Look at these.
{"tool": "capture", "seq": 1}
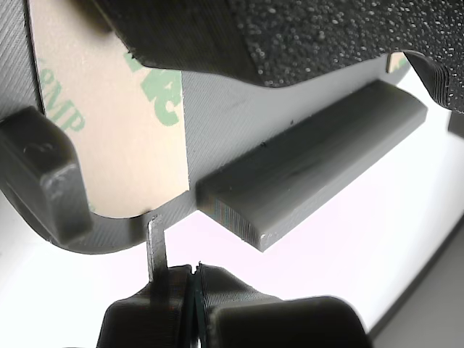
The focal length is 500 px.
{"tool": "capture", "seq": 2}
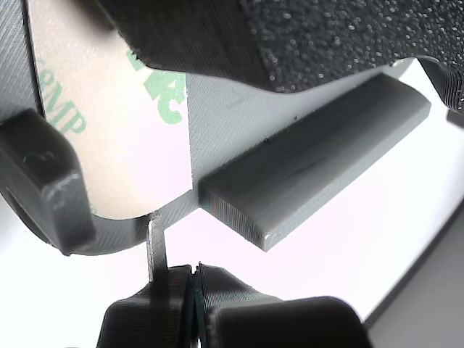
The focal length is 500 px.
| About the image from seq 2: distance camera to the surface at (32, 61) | 6.9 cm |
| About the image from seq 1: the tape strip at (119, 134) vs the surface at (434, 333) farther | the surface at (434, 333) |
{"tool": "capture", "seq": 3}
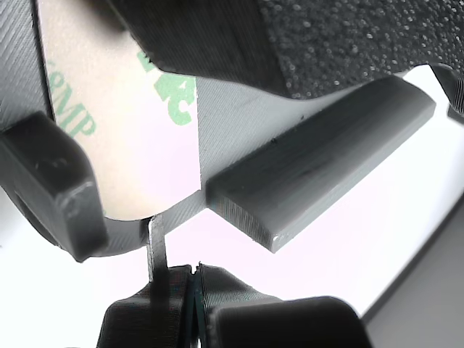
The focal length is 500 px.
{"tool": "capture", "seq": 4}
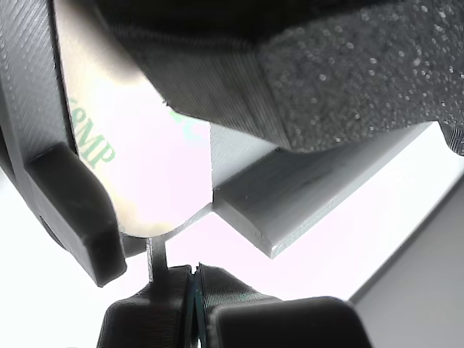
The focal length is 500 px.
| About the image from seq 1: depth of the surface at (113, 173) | 9.7 cm |
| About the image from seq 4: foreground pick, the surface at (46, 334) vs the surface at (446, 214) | the surface at (46, 334) |
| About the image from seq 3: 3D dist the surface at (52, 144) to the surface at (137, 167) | 3.2 cm |
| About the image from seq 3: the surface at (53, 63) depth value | 6.9 cm |
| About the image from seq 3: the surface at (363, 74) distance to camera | 6.4 cm |
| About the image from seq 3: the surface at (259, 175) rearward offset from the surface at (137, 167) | 2.5 cm |
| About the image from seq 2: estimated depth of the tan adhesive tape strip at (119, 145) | 9.1 cm |
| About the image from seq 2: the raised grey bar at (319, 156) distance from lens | 12.9 cm |
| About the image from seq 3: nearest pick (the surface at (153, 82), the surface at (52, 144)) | the surface at (52, 144) |
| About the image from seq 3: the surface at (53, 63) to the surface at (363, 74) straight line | 4.5 cm |
